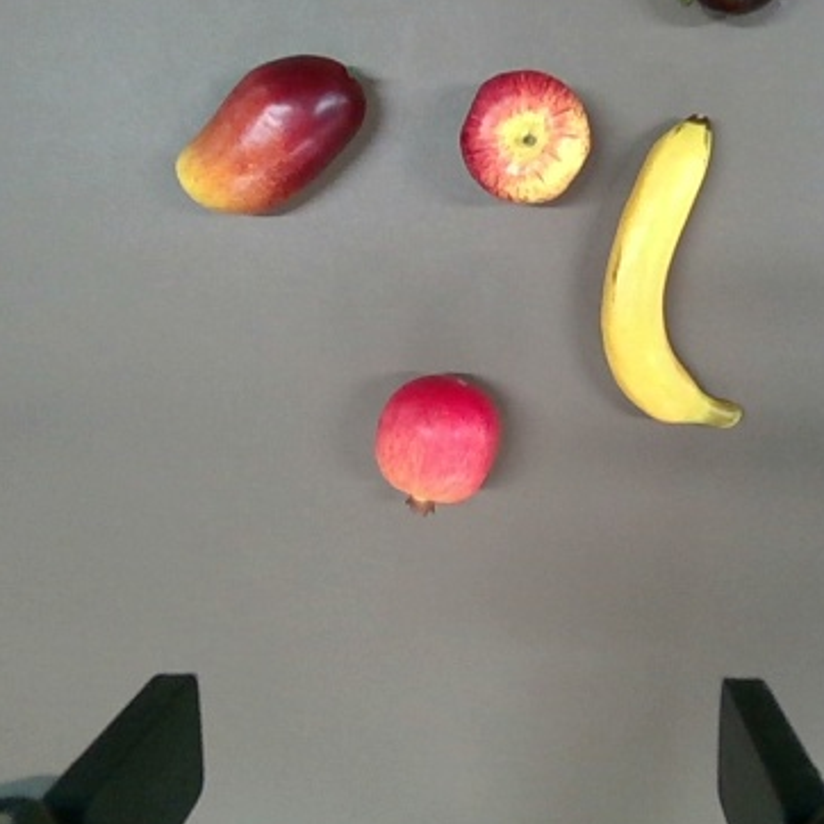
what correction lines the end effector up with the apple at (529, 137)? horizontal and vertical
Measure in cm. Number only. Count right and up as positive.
(1.7, 17.2)
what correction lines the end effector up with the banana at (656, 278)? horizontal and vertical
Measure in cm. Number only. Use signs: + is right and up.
(9.4, 9.6)
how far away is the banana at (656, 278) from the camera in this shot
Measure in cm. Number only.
52.6
